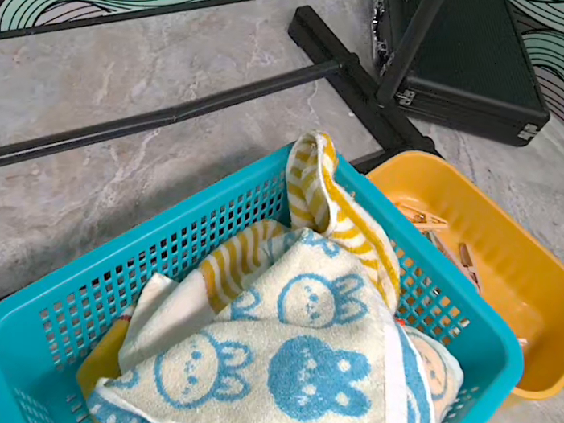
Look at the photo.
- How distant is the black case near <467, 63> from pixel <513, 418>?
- 418mm
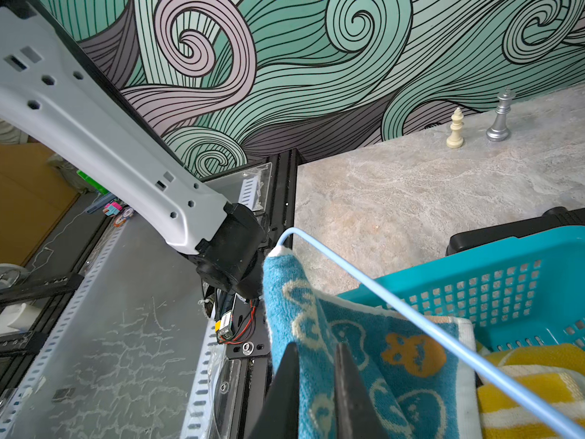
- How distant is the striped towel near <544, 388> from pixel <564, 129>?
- 399mm
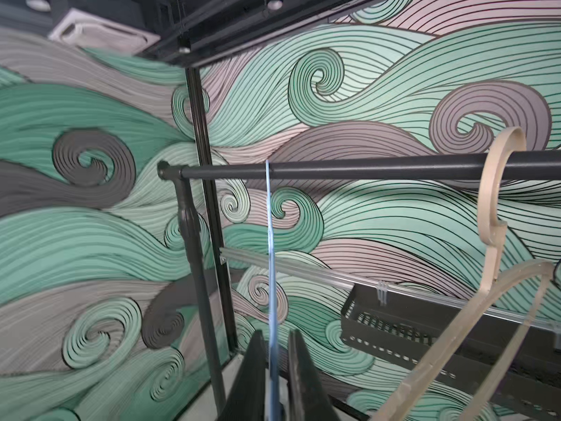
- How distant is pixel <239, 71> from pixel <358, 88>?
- 314mm
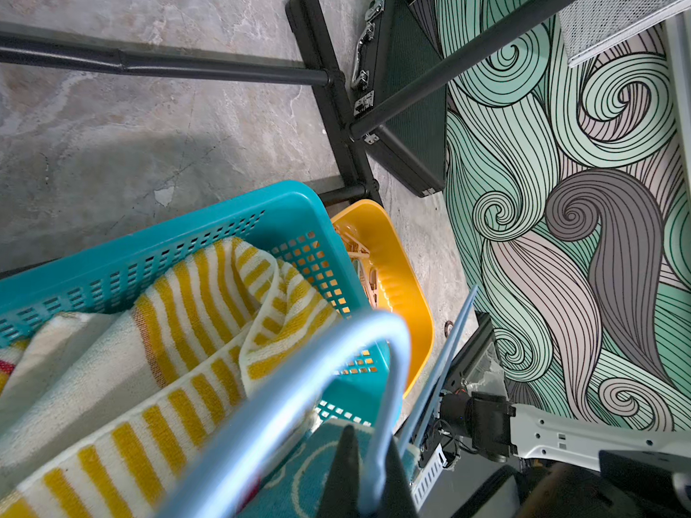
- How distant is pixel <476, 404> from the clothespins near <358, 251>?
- 306mm
